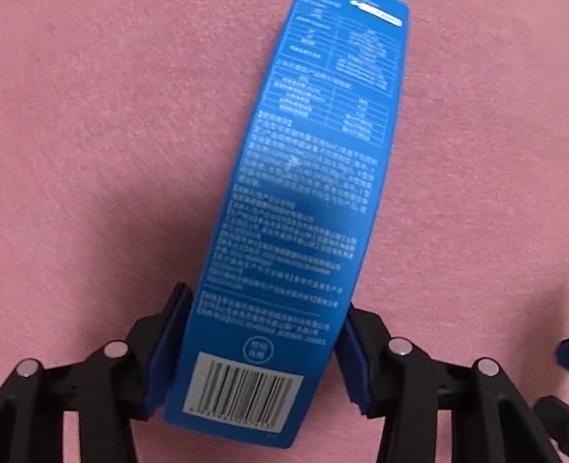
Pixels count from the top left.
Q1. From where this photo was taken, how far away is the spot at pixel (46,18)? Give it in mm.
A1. Approximately 106 millimetres.

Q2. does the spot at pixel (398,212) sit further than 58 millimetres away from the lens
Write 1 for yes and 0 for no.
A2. 1

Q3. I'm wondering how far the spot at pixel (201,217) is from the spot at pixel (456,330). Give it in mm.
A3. Approximately 133 millimetres.

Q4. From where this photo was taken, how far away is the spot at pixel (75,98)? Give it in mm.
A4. Approximately 110 millimetres.

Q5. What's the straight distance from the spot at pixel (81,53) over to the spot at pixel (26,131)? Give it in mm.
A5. Approximately 46 millimetres.

